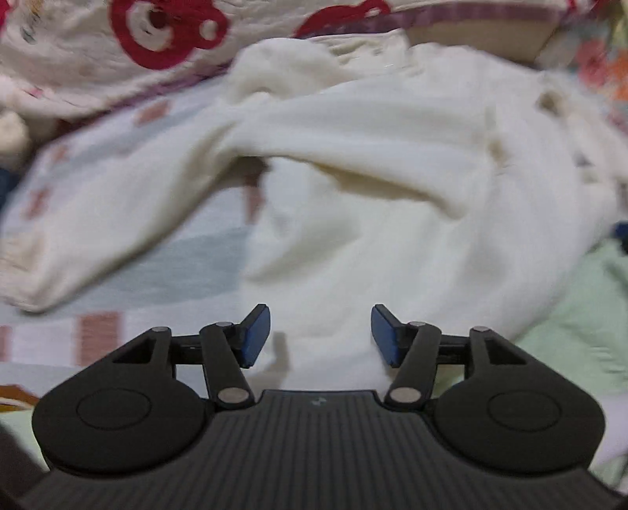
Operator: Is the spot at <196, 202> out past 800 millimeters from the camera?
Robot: nope
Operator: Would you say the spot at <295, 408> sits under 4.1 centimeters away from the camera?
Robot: nope
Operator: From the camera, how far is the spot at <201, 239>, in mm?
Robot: 301 millimeters
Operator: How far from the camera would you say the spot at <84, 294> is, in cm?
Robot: 27.7 centimeters
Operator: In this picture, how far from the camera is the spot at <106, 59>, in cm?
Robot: 38.0 centimeters
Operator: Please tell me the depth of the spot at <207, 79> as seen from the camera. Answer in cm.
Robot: 48.8 centimeters
